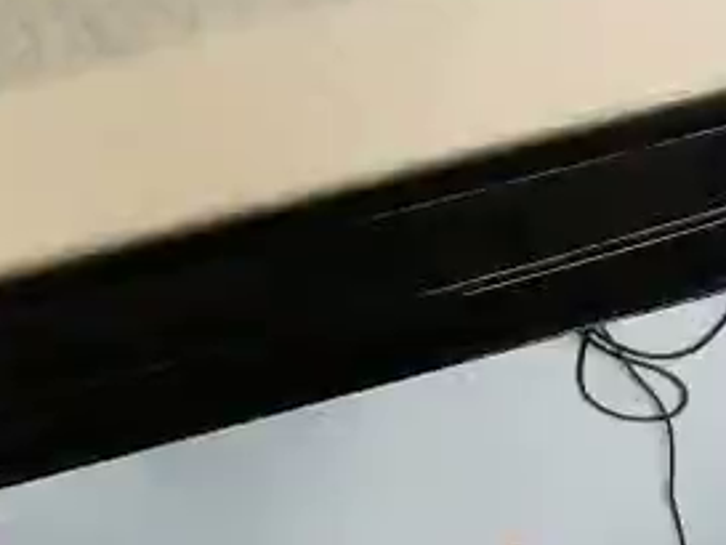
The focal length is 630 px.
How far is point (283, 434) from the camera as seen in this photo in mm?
913

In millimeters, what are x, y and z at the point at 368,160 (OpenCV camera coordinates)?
(0, -19, 127)

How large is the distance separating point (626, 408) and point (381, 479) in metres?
0.404

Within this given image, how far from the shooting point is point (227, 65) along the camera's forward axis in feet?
0.400

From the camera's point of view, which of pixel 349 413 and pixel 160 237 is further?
pixel 349 413

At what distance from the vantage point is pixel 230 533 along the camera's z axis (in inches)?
34.49

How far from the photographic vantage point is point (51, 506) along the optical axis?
81.0 centimetres

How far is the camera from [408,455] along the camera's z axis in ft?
3.147

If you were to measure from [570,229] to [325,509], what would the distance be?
86.3 centimetres

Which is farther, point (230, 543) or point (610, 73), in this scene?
point (230, 543)

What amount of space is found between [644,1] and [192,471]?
85.3cm

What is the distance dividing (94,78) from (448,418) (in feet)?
3.016

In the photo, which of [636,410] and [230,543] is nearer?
[230,543]

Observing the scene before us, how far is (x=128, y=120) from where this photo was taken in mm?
117

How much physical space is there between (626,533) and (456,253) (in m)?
1.090

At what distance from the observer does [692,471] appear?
3.552ft

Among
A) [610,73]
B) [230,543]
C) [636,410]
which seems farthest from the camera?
[636,410]

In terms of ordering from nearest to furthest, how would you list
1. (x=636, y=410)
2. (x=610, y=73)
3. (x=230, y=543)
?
(x=610, y=73) → (x=230, y=543) → (x=636, y=410)

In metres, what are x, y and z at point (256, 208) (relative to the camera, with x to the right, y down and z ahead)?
(-0.020, -0.011, 0.122)

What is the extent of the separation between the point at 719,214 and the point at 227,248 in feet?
0.327

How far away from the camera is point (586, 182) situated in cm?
13.9

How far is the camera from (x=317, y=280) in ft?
0.415

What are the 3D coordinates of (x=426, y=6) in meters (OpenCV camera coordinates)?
(0.010, -0.045, 0.130)
